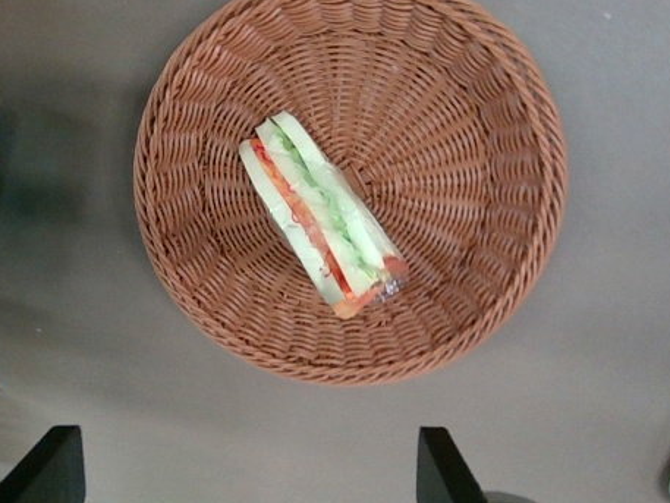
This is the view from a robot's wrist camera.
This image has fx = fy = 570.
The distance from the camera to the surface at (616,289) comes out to 47.0 centimeters.
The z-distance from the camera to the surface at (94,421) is 52.8 centimeters.
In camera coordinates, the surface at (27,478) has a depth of 11.5 centimeters.
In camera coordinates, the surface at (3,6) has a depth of 40.2 centimeters.
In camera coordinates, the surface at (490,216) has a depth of 43.1 centimeters.
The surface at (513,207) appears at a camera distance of 41.1 centimeters.
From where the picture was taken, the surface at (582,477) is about 53.5 centimeters away.
